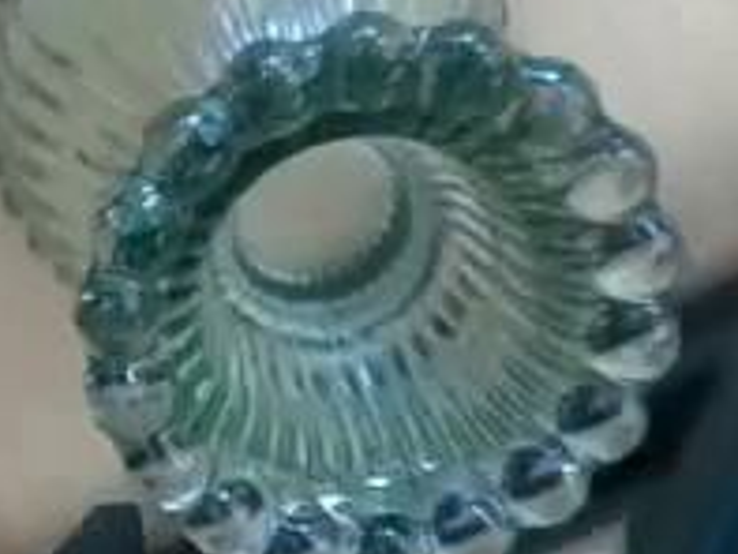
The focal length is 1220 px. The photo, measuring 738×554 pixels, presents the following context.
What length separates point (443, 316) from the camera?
8.8cm

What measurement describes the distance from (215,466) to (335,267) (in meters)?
0.019

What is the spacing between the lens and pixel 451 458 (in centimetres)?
8.4

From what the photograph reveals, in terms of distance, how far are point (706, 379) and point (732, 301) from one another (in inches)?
0.54

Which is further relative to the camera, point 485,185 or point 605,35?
point 605,35

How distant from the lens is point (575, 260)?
0.083m

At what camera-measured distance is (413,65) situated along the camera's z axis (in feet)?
0.251

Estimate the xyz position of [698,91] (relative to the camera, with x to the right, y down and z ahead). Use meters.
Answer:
(0.043, -0.024, 0.176)

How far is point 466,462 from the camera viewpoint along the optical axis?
0.084 meters

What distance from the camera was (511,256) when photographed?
0.086 m

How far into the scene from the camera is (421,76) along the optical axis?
7.7cm

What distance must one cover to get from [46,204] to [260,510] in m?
0.093

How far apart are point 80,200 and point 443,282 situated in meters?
0.084

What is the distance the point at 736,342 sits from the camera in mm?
166

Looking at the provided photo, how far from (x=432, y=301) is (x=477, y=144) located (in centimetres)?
1.3

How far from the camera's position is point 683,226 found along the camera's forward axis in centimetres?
18.2

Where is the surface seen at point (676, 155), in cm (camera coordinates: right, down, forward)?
(4.1, -1.6, 17.8)

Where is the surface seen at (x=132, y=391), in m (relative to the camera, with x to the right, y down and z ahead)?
(-0.015, 0.007, 0.076)

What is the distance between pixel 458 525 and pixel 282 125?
0.029m
